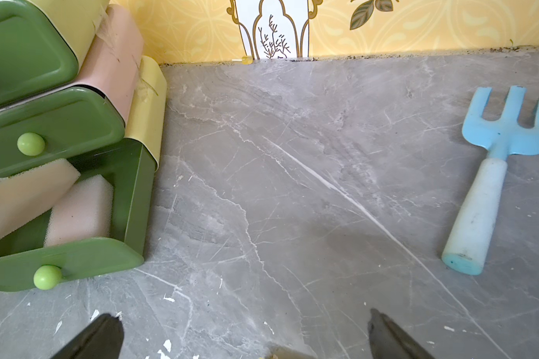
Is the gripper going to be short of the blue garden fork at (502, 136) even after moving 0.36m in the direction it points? nope
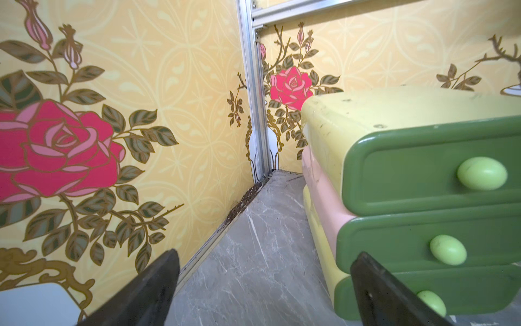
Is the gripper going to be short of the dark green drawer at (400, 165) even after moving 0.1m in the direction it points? nope
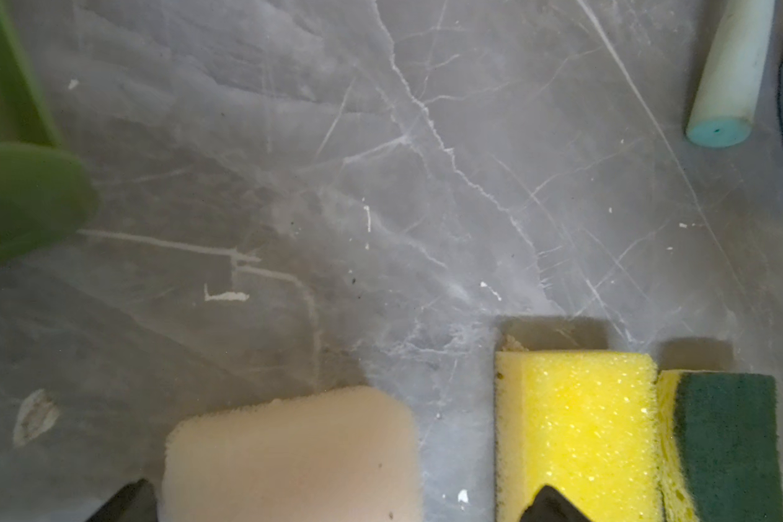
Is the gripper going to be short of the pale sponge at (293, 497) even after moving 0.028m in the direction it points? nope
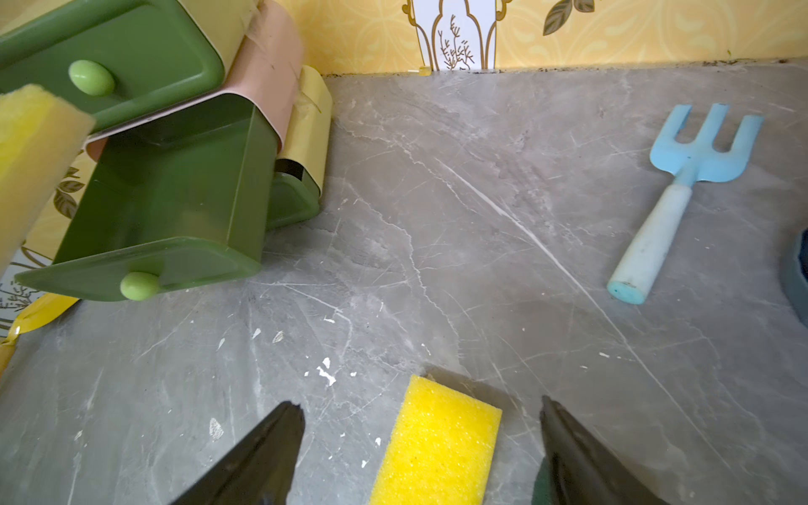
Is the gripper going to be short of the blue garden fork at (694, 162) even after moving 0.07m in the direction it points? yep
